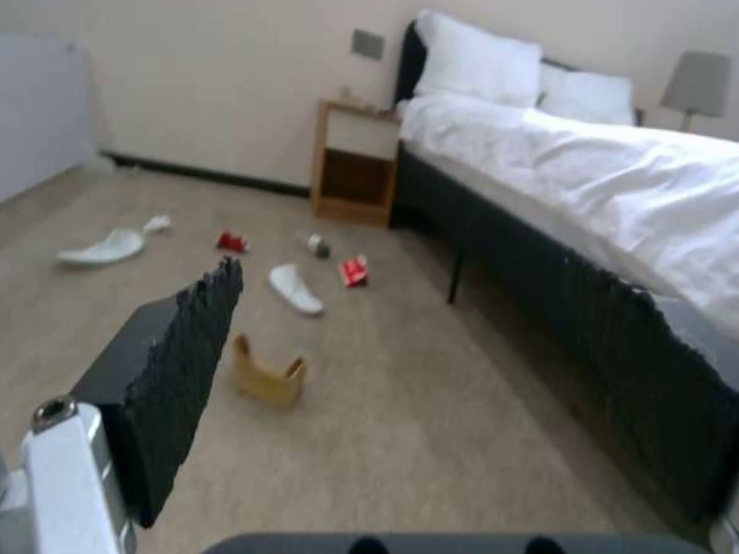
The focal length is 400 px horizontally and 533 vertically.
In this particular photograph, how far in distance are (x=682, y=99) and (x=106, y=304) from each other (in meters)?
3.293

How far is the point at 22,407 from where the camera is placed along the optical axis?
71.5 cm

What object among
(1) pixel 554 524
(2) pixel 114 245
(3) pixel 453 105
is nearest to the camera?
(1) pixel 554 524

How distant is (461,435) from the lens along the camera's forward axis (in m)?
0.897

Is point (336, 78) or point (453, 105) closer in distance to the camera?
point (453, 105)

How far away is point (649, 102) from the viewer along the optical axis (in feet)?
8.895

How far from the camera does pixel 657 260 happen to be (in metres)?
0.708

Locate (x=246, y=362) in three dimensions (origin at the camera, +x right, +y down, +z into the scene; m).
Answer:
(-0.258, 0.136, 0.843)

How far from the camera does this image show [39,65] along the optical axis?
1.520 metres

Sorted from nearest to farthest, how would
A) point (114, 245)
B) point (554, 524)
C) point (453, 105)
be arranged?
point (554, 524) < point (114, 245) < point (453, 105)

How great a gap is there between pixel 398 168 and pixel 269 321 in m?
1.164

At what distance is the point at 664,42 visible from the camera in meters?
2.605

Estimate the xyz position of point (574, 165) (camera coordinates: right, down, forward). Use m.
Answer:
(0.481, -0.197, 0.931)

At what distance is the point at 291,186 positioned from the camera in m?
2.315

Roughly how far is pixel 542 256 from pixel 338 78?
153.4 cm

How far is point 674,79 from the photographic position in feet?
8.697

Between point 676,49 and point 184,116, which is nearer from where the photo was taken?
point 184,116

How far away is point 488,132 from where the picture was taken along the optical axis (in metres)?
1.275

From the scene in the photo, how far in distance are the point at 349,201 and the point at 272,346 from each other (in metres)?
1.185

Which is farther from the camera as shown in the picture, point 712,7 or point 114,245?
point 712,7

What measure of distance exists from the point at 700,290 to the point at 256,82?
2.024m

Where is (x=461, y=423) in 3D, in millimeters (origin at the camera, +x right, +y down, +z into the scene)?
(217, 258, 935)

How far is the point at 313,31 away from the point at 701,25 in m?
2.584
